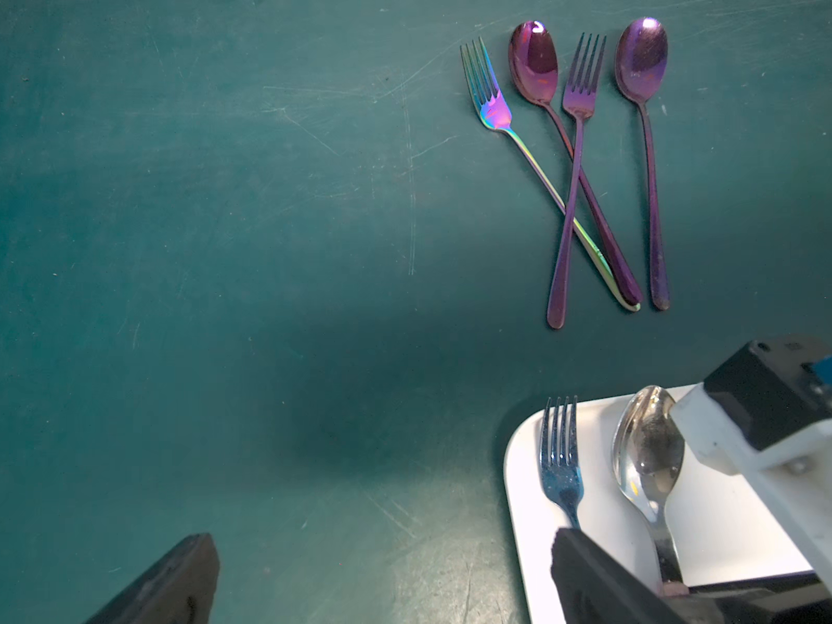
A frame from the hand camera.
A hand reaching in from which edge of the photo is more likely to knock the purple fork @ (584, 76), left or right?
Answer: right
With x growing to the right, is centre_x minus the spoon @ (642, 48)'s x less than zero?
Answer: yes
